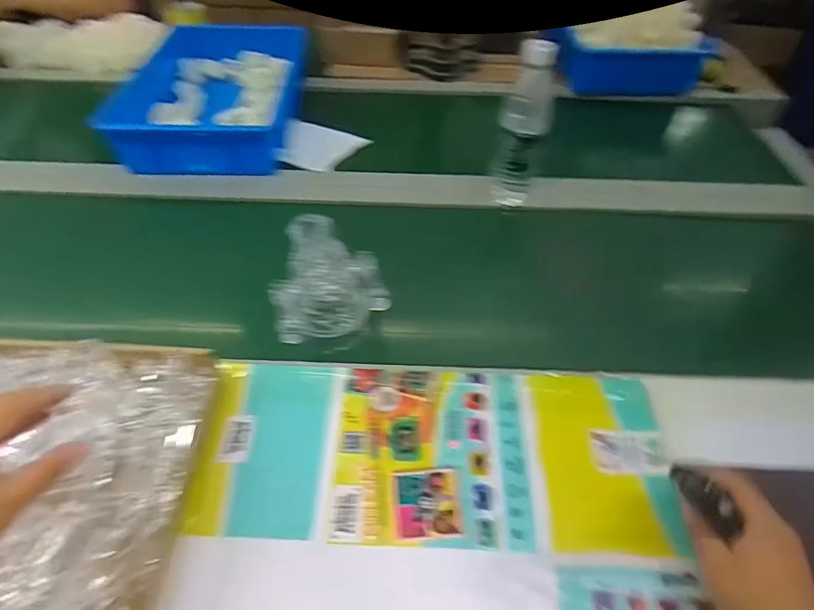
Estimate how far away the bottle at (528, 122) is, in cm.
67.5
